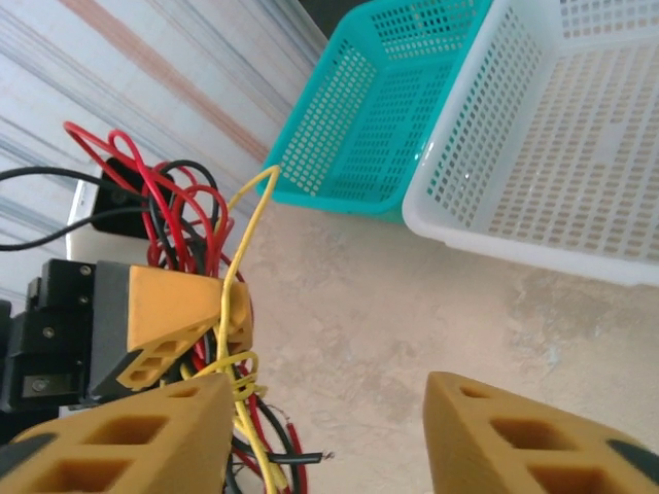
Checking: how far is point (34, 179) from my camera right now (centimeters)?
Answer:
~57.4cm
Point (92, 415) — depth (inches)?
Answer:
~2.8in
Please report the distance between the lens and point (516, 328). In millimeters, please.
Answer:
~393mm
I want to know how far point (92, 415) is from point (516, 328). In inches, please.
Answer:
~15.6in
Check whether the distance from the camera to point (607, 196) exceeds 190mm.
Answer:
Yes
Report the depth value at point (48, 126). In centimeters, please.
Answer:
~57.1cm
